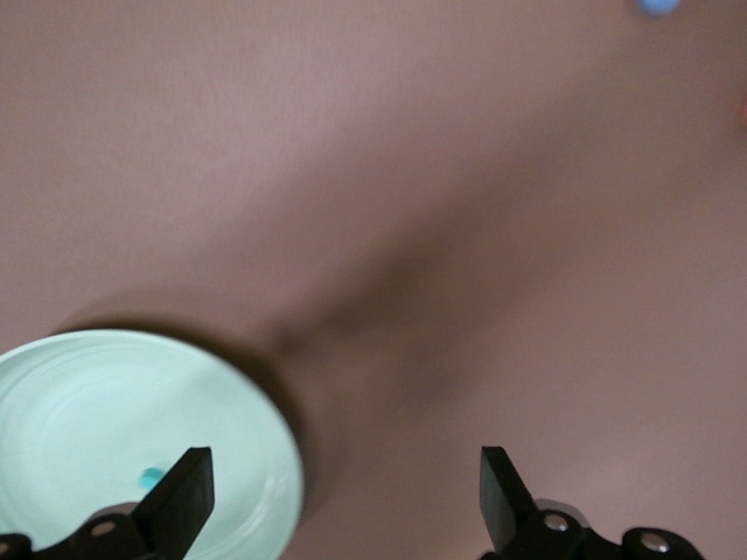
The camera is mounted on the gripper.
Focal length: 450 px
Depth of the green plate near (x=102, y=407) from the viewer? I need it in centimetres. Answer: 25.9 cm
Compared with the jaws, is the green plate on the left or the right? Answer: left
